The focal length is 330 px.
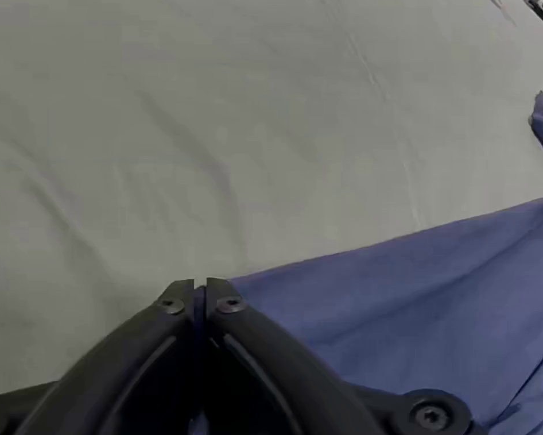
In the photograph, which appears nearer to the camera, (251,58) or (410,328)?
(410,328)

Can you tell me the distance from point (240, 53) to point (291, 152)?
0.345 feet

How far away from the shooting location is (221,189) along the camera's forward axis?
0.646ft

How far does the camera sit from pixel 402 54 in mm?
323

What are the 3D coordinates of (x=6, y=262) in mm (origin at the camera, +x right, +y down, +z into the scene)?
(-140, 33, 139)

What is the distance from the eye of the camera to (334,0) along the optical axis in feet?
1.12

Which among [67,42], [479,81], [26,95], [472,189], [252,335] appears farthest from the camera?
[479,81]

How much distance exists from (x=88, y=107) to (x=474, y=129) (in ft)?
1.19

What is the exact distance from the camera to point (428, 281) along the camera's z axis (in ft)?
0.62

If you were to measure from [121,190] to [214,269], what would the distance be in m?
0.07

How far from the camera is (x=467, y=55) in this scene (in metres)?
0.38

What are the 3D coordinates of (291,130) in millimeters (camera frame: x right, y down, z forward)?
(15, -62, 231)

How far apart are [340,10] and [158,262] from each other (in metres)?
0.35

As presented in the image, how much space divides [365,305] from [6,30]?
358 mm

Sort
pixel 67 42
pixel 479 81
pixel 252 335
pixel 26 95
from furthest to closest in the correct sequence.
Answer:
pixel 479 81
pixel 67 42
pixel 26 95
pixel 252 335

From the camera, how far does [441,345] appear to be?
0.19m

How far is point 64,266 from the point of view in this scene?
150 mm

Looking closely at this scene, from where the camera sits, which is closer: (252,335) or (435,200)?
(252,335)

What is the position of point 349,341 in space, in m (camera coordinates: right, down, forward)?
(0.044, 0.068, 0.173)

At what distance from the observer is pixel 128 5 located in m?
0.25

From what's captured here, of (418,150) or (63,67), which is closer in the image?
(63,67)

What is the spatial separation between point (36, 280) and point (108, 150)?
92 millimetres

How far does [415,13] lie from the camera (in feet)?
1.29
